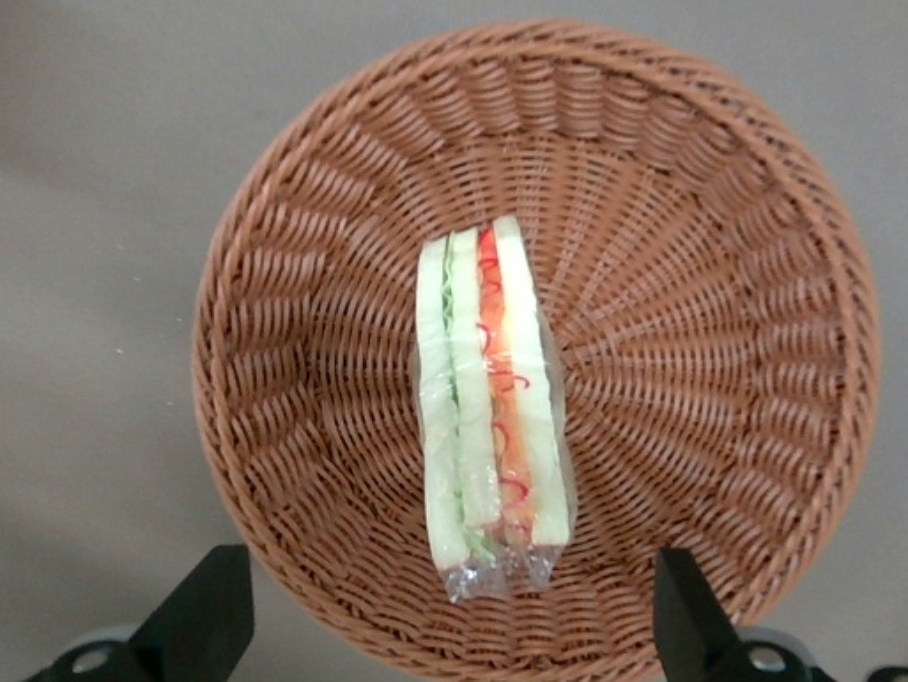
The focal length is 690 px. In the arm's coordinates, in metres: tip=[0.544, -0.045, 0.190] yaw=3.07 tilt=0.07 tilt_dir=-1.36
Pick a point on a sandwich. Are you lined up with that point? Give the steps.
Sandwich: at (492, 401)
Where the gripper would land: (476, 473)
Offset right in the image ≈ 0.005 m
Offset up in the image ≈ 0.021 m
Image right, in the arm's axes = (cos(yaw), sin(yaw)) = (cos(3.07), sin(3.07)) = (-0.997, 0.072)
Image up, in the arm's axes = (-sin(yaw), cos(yaw)) = (-0.072, -0.997)
Move = offset right × image right + offset up × image up = 0.005 × (-0.997, 0.072) + 0.021 × (-0.072, -0.997) = (-0.006, -0.021) m
Target = tip + move = (0.544, -0.045) + (-0.006, -0.021) = (0.538, -0.066) m
Distance to move = √((-0.006)² + (-0.021)²) = 0.022 m
Lined up (within 0.02 m)? 0.022 ≥ 0.02, so no
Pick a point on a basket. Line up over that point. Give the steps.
Basket: at (701, 259)
Where the gripper would land: (476, 473)
Offset right in the image ≈ 0.102 m
Offset up in the image ≈ 0.071 m
Image right, in the arm's axes = (cos(yaw), sin(yaw)) = (cos(3.07), sin(3.07)) = (-0.997, 0.072)
Image up, in the arm's axes = (-sin(yaw), cos(yaw)) = (-0.072, -0.997)
Move = offset right × image right + offset up × image up = 0.102 × (-0.997, 0.072) + 0.071 × (-0.072, -0.997) = (-0.107, -0.063) m
Target = tip + move = (0.544, -0.045) + (-0.107, -0.063) = (0.437, -0.108) m
Distance to move = √((-0.107)² + (-0.063)²) = 0.124 m
Already lined up (within 0.02 m)? 0.124 ≥ 0.02, so no
